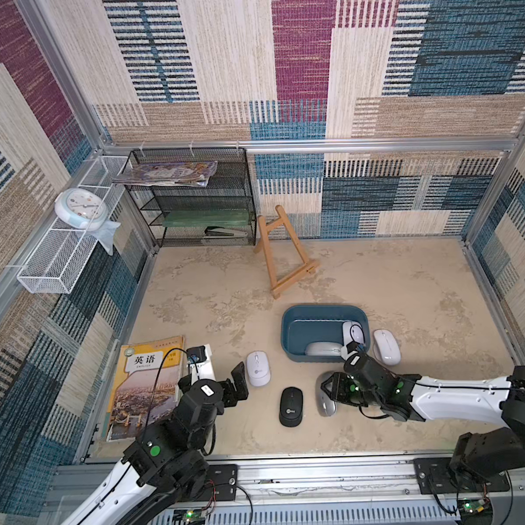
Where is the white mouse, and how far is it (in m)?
(257, 361), 0.909 m
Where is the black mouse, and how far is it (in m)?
(292, 397), 0.852 m
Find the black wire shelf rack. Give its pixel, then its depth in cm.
(221, 213), 112.3 cm
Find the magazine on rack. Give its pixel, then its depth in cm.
(156, 173), 88.9 cm
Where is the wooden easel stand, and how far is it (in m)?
(277, 288), 1.031 m
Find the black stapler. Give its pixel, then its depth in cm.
(213, 231), 110.9 cm
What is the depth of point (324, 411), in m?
0.83
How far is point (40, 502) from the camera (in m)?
0.72
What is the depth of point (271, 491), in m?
0.74
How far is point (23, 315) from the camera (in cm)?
68.6
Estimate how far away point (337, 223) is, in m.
1.22
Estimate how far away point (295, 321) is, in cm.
100.5
